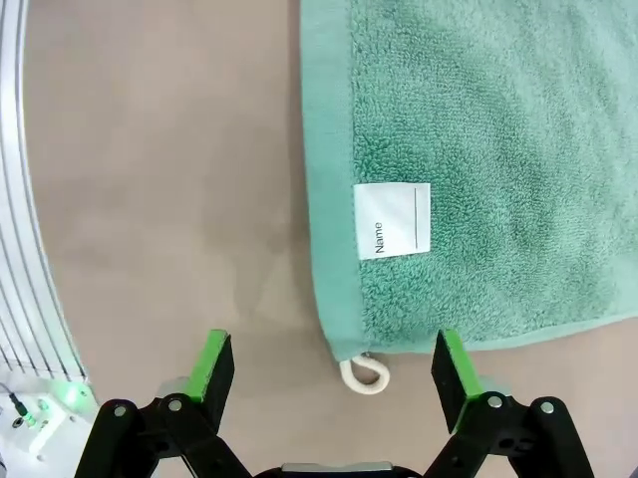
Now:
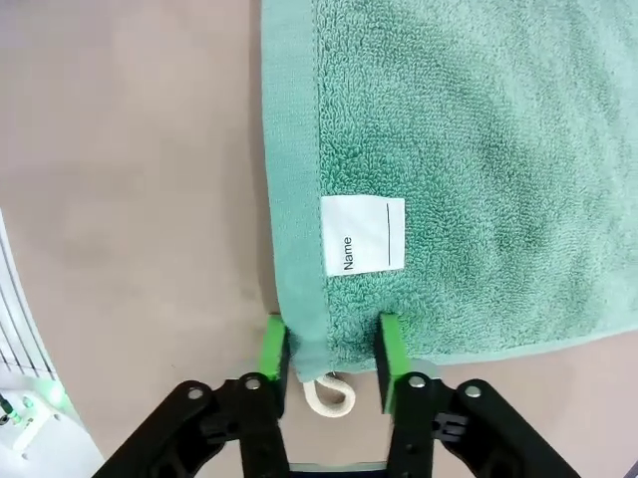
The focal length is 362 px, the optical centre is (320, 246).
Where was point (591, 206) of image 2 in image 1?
[596, 193]
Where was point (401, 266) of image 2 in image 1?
[427, 249]
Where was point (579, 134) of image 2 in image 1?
[582, 127]
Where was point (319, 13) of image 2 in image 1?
[352, 19]
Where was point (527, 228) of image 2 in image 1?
[539, 213]
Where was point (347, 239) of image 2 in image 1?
[378, 224]
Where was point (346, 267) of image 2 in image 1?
[377, 250]
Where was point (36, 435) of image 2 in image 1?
[52, 437]
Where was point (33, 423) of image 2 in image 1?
[48, 425]
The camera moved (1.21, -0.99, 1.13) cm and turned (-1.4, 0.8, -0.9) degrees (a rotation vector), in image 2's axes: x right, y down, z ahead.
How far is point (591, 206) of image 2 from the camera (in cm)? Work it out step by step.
In image 1: (596, 193)
Lens distortion: too large to triangulate
Estimated depth ≈ 14.0 cm
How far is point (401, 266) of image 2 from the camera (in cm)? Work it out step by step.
In image 1: (427, 249)
Lens distortion: small
Corrected for the turn = (427, 249) rotated by (1.4, -0.8, 0.9) degrees = (422, 242)
Disparity in y = 242 - 266 = -24 px
Pixels from centre = 242 - 246 = -4 px
Depth = (focal length · move down - pixels from centre · move ahead) / disparity = (362 · (-0.99) - (-4) · 1.13) / (-24) = (-358.38 - (-4.52)) / (-24) = -353.86 / (-24) = 14.7 cm
